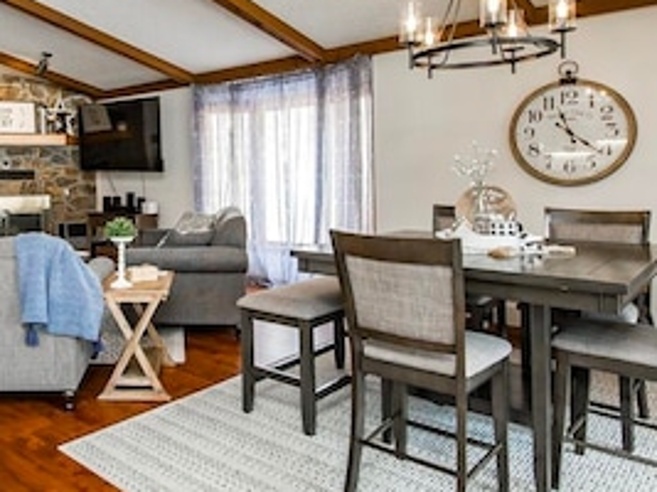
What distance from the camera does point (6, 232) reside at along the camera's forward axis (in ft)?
21.2

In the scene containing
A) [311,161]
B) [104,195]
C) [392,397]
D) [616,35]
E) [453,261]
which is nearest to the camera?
[453,261]

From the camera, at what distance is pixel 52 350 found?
2877mm

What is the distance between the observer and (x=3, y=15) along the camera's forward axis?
5029mm

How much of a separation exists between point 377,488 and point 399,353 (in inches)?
21.5

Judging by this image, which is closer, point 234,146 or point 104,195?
point 234,146

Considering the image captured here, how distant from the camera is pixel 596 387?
151 inches

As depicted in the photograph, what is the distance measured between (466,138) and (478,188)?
1.89 m

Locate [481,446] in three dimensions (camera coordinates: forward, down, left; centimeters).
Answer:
(258, 71, -49)

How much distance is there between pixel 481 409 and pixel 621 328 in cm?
62

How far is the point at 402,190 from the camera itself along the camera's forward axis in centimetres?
540

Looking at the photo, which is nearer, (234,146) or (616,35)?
(616,35)

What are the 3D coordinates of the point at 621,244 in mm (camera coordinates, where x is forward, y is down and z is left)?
(3439, -45, -1304)

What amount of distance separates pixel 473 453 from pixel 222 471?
1.04 m

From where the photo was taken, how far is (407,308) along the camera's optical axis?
7.52 ft

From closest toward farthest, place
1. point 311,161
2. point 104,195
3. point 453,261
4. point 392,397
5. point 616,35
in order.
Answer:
point 453,261
point 392,397
point 616,35
point 311,161
point 104,195

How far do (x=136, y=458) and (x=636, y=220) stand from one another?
9.12 ft

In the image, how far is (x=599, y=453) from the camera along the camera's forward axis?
3.06 m

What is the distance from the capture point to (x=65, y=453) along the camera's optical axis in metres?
2.51

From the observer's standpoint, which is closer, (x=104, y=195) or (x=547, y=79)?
(x=547, y=79)

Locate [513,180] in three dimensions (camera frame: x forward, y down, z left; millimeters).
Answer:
(4910, -512, -1225)

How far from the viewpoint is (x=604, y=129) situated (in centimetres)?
455

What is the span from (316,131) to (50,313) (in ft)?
11.8
